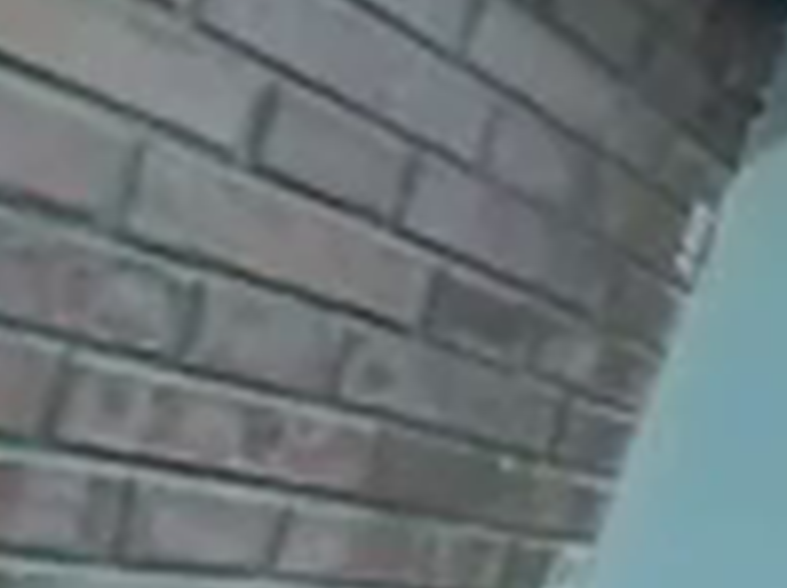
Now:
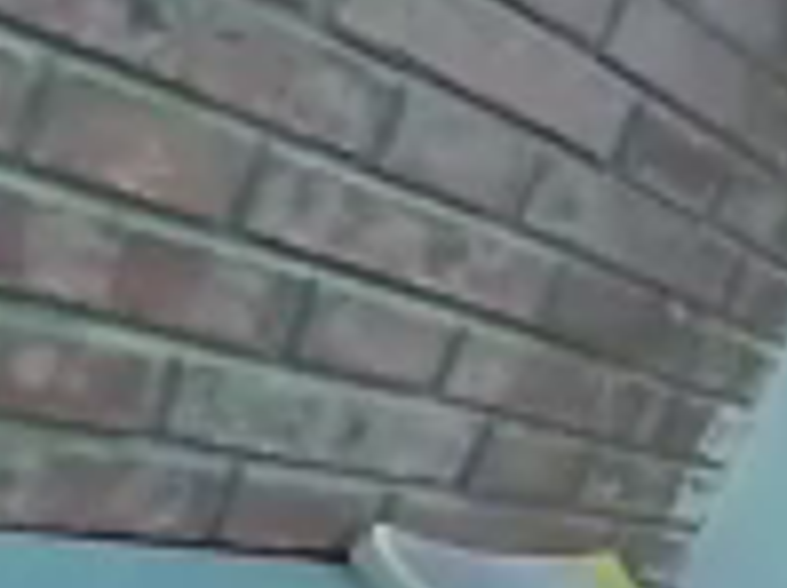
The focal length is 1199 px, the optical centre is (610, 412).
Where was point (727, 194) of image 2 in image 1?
[541, 344]
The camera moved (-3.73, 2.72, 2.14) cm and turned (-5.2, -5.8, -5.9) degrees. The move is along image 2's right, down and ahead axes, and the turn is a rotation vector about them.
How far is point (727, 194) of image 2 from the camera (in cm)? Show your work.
Same point in image 1: (541, 344)
Lens distortion: small
Corrected for the turn = (541, 344) rotated by (5.2, 5.8, 5.9) degrees = (675, 234)
Disparity in x = 675 - 727 = -52 px
Pixels from centre = 675 - 610 = 65 px
Depth = (focal length * move right - pixels from centre * move ahead) / disparity = (1199 * (-3.73) - 65 * 2.14) / (-52) = (-4472.27 - 139.1) / (-52) = -4611.37 / (-52) = 88.7 cm
